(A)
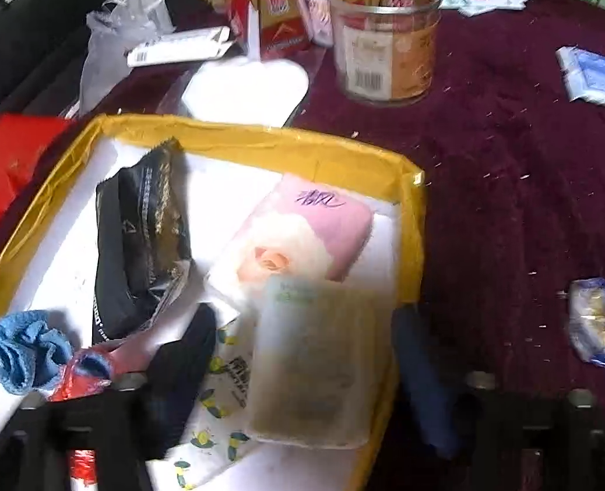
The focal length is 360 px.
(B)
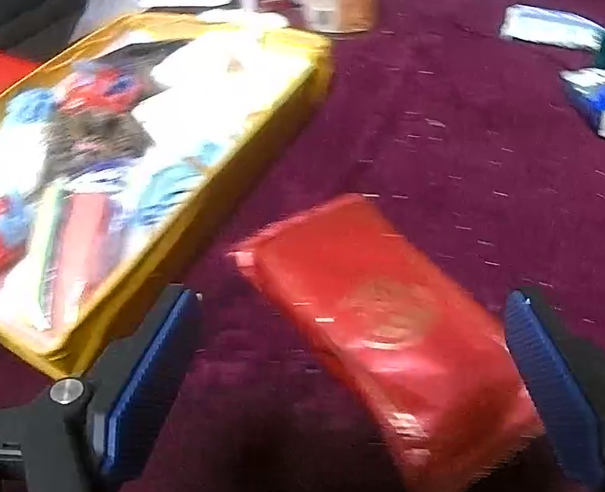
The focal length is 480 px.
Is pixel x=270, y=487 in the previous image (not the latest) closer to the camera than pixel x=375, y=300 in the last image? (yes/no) yes
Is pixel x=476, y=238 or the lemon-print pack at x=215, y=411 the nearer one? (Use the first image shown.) the lemon-print pack at x=215, y=411
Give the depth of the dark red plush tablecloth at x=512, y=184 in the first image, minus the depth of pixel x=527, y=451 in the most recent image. 2.8 centimetres
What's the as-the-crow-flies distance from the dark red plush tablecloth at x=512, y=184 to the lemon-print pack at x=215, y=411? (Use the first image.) about 21.0 centimetres
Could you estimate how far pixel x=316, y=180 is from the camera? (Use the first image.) about 19.3 centimetres
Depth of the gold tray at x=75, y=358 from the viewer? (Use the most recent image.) about 19.0 centimetres
